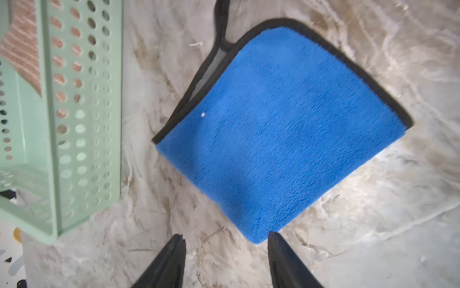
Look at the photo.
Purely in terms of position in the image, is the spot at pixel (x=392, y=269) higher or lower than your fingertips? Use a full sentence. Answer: The spot at pixel (x=392, y=269) is lower in the image.
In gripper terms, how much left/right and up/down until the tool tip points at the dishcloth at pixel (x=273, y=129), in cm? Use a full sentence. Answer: Depth aside, aligning with the dishcloth at pixel (x=273, y=129) needs a move of 4.4 cm right and 3.3 cm up.
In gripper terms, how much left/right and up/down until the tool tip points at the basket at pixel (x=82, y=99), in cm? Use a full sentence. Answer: Depth aside, aligning with the basket at pixel (x=82, y=99) needs a move of 14.8 cm left and 5.4 cm up.
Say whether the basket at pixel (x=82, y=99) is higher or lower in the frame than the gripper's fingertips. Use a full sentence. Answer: The basket at pixel (x=82, y=99) is higher in the frame.
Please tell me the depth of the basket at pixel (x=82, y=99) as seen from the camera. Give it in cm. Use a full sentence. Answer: Measured from the camera, the basket at pixel (x=82, y=99) is 16.4 cm away.
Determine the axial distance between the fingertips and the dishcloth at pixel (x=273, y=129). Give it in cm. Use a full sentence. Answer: Ignoring sideways offset, the dishcloth at pixel (x=273, y=129) is ahead of the fingertips along the gripper's axis by 8.1 cm.
